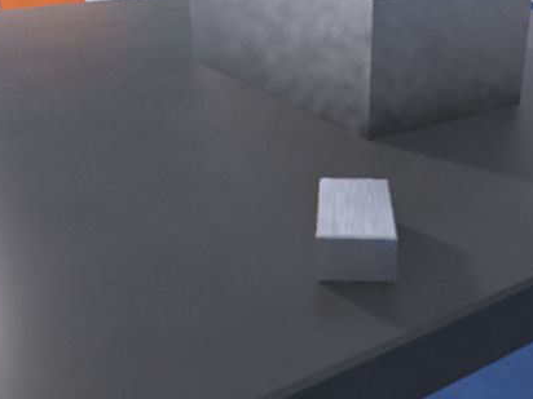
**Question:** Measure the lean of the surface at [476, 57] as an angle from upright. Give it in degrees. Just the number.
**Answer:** 0

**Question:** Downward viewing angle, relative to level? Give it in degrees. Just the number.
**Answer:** 25

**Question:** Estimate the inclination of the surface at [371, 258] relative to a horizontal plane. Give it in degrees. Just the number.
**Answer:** 90

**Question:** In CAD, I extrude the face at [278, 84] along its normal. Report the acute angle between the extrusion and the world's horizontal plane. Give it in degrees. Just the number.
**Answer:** 0

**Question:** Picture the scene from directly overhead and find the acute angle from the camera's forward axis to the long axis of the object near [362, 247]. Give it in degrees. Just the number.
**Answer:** 6

